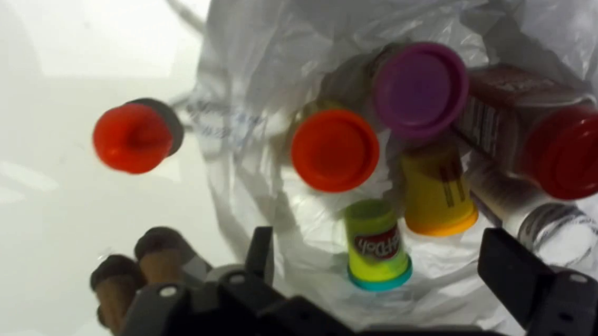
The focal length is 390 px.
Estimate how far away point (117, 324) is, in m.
0.28
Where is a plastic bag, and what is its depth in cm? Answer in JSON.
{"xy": [286, 40], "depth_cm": 22.3}
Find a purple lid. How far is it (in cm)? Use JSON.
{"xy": [420, 93], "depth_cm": 20.3}
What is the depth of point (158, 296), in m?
0.10
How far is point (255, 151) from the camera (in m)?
0.26
